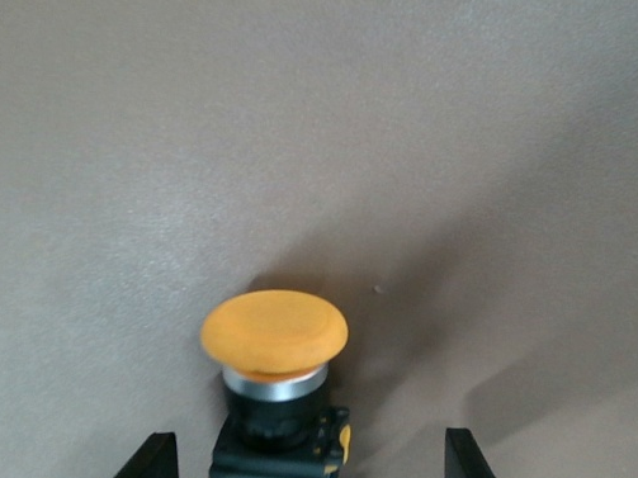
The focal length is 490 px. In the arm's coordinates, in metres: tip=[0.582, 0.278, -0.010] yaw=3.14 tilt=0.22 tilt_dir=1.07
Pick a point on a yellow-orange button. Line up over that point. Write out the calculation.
Yellow-orange button: at (270, 330)
Where the gripper would land: (313, 444)
Offset right in the picture ≈ -0.004 m
Offset up in the picture ≈ 0.054 m
Picture right, in the arm's axes = (cos(yaw), sin(yaw)) = (cos(3.14), sin(3.14)) = (-1.000, 0.002)
Picture up, in the arm's axes = (-sin(yaw), cos(yaw)) = (-0.002, -1.000)
Move = offset right * picture right + offset up * picture up = -0.004 * (-1.000, 0.002) + 0.054 * (-0.002, -1.000) = (0.004, -0.054) m
Target = tip + move = (0.582, 0.278) + (0.004, -0.054) = (0.586, 0.224) m
Distance to move = sqrt(0.004^2 + (-0.054)^2) = 0.054 m
Lined up to begin with (within 0.02 m)? 0.054 >= 0.02, so no
